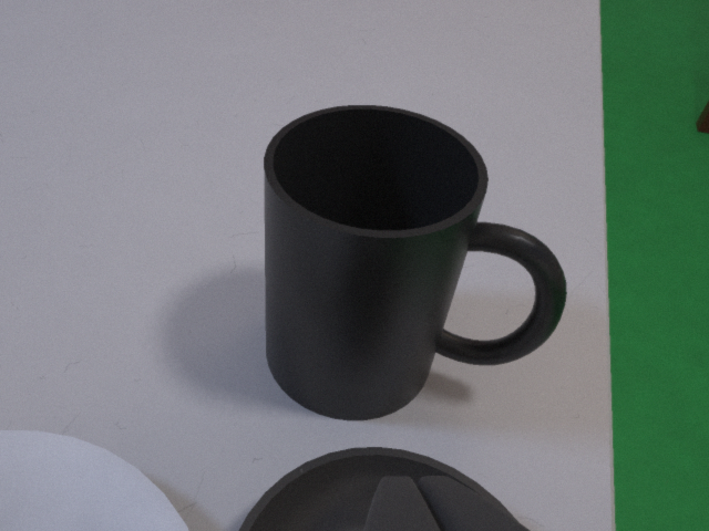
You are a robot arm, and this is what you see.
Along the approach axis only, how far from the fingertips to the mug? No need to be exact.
Approximately 7cm.

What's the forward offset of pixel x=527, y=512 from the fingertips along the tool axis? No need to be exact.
Around 9cm forward.

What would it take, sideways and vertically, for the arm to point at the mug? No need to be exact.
Move 0cm left and 3cm up.

